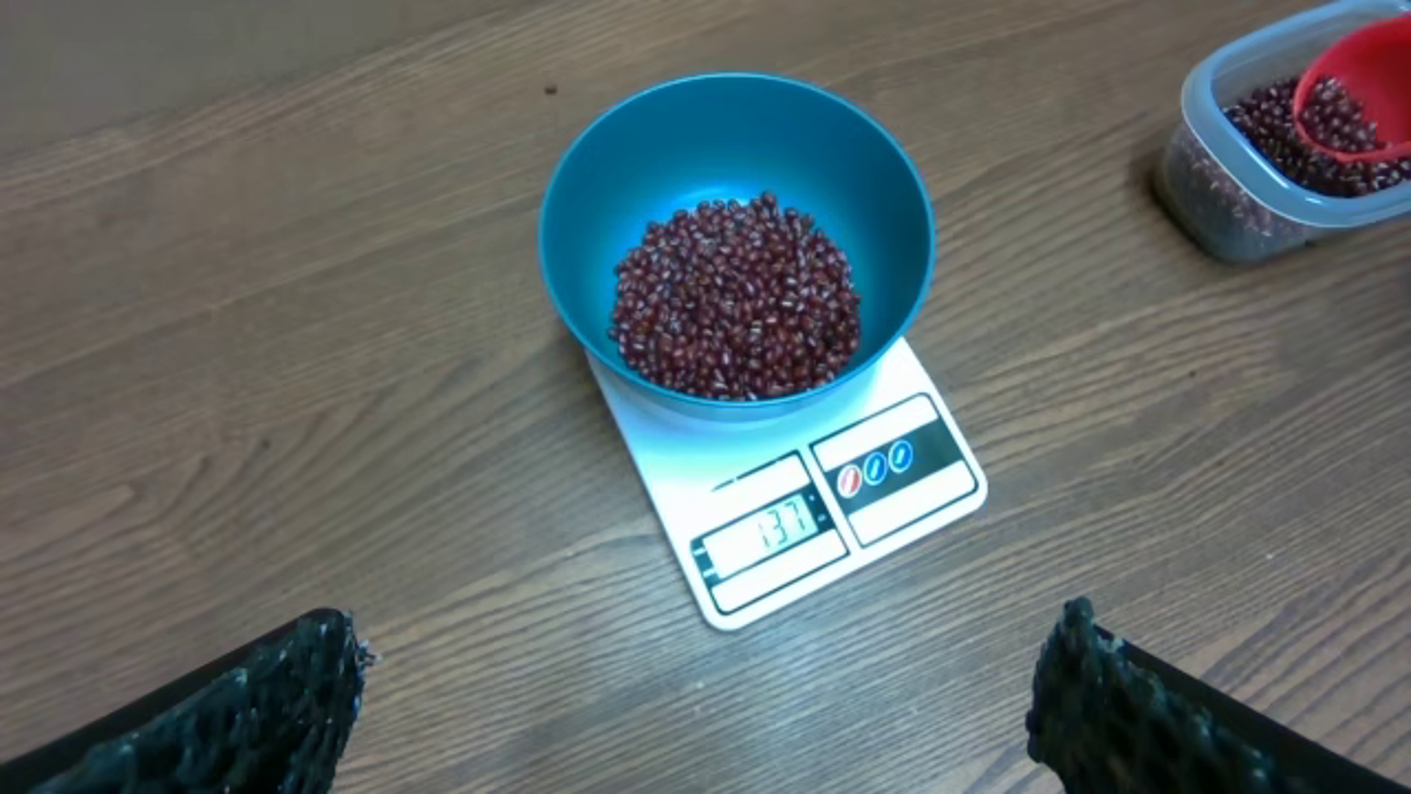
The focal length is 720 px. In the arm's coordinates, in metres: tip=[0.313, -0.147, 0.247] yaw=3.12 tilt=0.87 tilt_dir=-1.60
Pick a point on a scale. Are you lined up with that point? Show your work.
Scale: at (660, 477)
Spot straight below the gripper: (702, 698)
Offset right in the image ≈ -0.021 m
Offset up in the image ≈ 0.099 m
Image right, in the arm's axes = (cos(yaw), sin(yaw)) = (cos(3.12), sin(3.12)) = (-1.000, 0.022)
Image up, in the arm's axes = (-sin(yaw), cos(yaw)) = (-0.022, -1.000)
Move = offset right × image right + offset up × image up = -0.021 × (-1.000, 0.022) + 0.099 × (-0.022, -1.000) = (0.019, -0.099) m
New position = tip + move = (0.313, -0.147) + (0.019, -0.099) = (0.332, -0.246) m
Distance to move = √(0.019² + (-0.099)²) = 0.101 m
Lined up (within 0.02 m)? 0.101 ≥ 0.02, so no
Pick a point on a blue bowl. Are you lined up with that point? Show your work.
Blue bowl: at (885, 199)
Spot straight below the gripper: (702, 698)
Offset right in the image ≈ 0.083 m
Offset up in the image ≈ 0.215 m
Image right, in the arm's axes = (cos(yaw), sin(yaw)) = (cos(3.12), sin(3.12)) = (-1.000, 0.022)
Image up, in the arm's axes = (-sin(yaw), cos(yaw)) = (-0.022, -1.000)
Move = offset right × image right + offset up × image up = 0.083 × (-1.000, 0.022) + 0.215 × (-0.022, -1.000) = (-0.088, -0.213) m
New position = tip + move = (0.313, -0.147) + (-0.088, -0.213) = (0.225, -0.360) m
Distance to move = √((-0.088)² + (-0.213)²) = 0.230 m
Lined up (within 0.02 m)? 0.230 ≥ 0.02, so no
